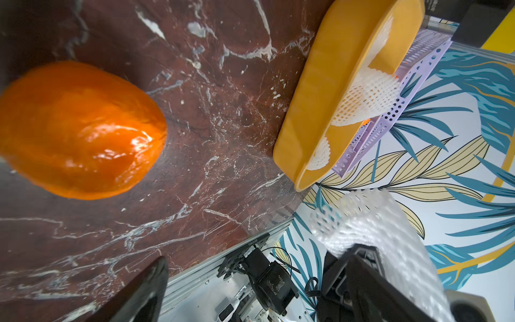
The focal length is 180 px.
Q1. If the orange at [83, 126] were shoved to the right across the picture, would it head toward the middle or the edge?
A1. The middle

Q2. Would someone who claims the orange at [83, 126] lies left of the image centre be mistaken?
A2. No

